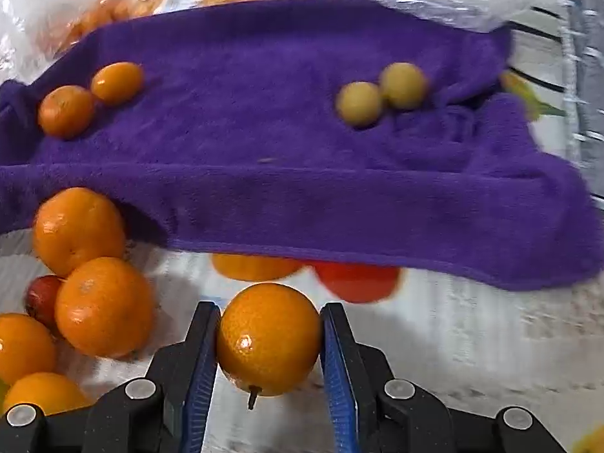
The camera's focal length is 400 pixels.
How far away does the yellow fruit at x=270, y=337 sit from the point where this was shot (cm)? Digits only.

10.2

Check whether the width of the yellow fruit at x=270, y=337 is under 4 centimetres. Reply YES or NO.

YES.

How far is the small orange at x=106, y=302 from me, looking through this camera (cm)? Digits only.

13.3

